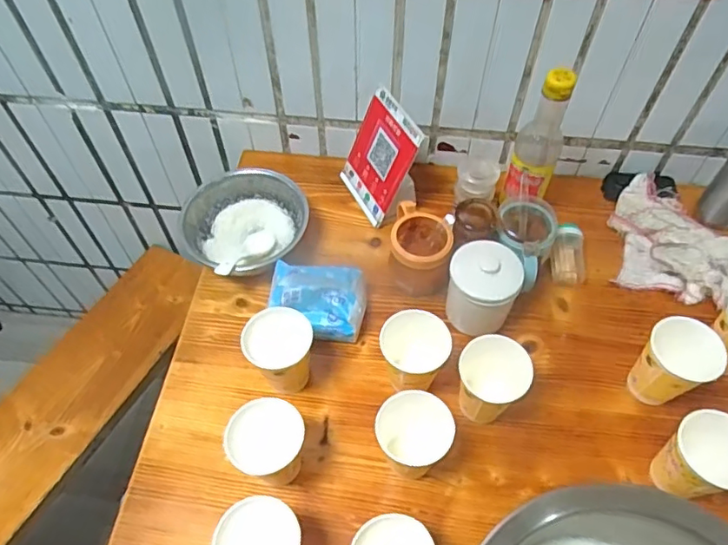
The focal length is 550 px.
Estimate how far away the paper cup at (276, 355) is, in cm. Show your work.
Edge pixels: (282, 306), (282, 392)
Actual span ≈ 10.3 cm
Span in pixels = 392 − 306 = 86 px
Depth = focal length × actual span ÷ span in pixels = 550 × 10.3 ÷ 86 = 65.9 cm
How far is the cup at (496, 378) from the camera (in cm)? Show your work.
Edge pixels: (489, 334), (489, 422)
Actual span ≈ 10.2 cm
Span in pixels = 422 − 334 = 88 px
Depth = focal length × actual span ÷ span in pixels = 550 × 10.2 ÷ 88 = 63.8 cm
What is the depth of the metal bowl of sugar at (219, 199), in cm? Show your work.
Edge pixels: (179, 221), (308, 221)
Actual span ≈ 18.8 cm
Span in pixels = 308 − 179 = 129 px
Depth = focal length × actual span ÷ span in pixels = 550 × 18.8 ÷ 129 = 80.2 cm
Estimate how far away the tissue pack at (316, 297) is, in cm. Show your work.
Edge pixels: (267, 303), (366, 302)
Actual span ≈ 13.1 cm
Span in pixels = √((366 − 267)² + (303 − 302)²) = 99 px
Depth = focal length × actual span ÷ span in pixels = 550 × 13.1 ÷ 99 = 72.8 cm
